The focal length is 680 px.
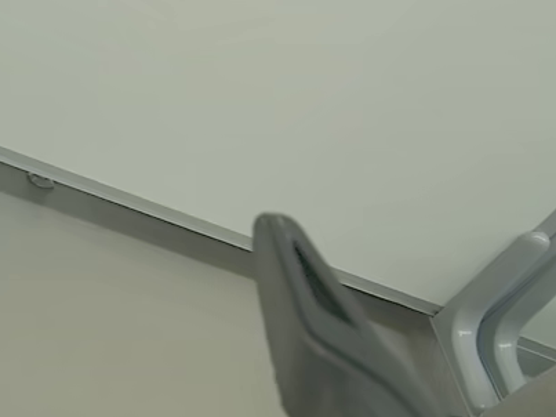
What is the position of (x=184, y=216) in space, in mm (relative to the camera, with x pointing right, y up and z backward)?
(-111, -8, -819)

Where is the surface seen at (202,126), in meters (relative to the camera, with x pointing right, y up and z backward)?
(-0.081, 0.091, -0.742)

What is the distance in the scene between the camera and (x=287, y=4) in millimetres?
668

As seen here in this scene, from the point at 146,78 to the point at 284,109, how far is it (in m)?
0.153

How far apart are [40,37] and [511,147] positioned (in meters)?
0.528

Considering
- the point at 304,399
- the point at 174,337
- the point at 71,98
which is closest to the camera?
the point at 304,399

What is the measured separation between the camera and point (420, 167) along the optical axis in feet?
2.708

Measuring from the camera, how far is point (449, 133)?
2.626ft

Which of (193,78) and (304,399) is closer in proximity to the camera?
(304,399)

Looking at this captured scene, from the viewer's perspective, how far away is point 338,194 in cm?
83.2

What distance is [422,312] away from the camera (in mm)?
995

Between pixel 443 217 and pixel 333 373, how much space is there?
0.820m

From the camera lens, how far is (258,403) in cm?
77.8

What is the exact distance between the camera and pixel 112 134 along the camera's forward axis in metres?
0.730

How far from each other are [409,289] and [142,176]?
0.396 m

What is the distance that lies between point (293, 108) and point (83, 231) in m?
0.296

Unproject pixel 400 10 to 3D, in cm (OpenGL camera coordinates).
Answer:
(11.5, 19.2, -69.4)

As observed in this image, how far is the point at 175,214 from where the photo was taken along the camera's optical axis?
81.6 cm

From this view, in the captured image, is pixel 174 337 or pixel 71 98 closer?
pixel 71 98

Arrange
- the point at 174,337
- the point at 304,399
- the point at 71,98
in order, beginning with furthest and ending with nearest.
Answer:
the point at 174,337 > the point at 71,98 > the point at 304,399

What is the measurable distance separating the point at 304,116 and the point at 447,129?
158mm

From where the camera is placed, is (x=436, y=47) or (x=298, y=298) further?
(x=436, y=47)

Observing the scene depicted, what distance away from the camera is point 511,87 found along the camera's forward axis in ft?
2.544
